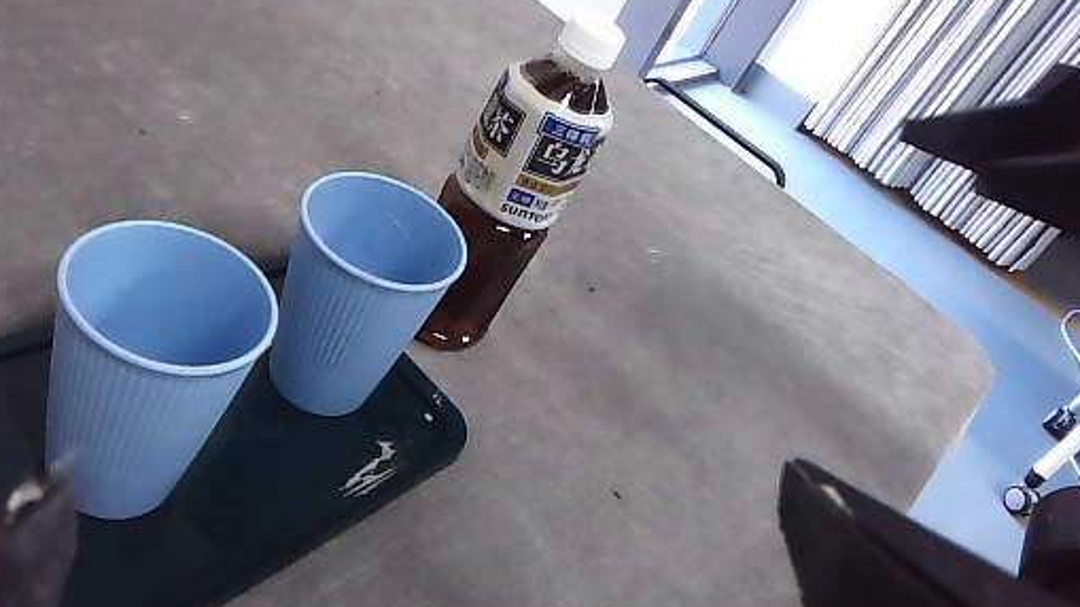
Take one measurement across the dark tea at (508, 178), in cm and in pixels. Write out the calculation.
True span: about 6.2 cm
Edge pixels: (463, 155), (563, 207)
Span in pixels = sqrt((563 - 463)^2 + (207 - 155)^2) = 113 px
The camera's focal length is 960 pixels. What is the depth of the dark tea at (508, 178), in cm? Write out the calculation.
Distance from the camera = focal length * true span / span in pixels = 960 * 6.2 / 113 = 52.7 cm
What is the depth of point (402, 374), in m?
0.551
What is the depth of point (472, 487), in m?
0.514
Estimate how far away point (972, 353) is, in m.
0.879
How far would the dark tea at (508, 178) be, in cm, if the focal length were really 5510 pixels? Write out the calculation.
Distance from the camera = focal length * true span / span in pixels = 5510 * 6.2 / 113 = 302.3 cm
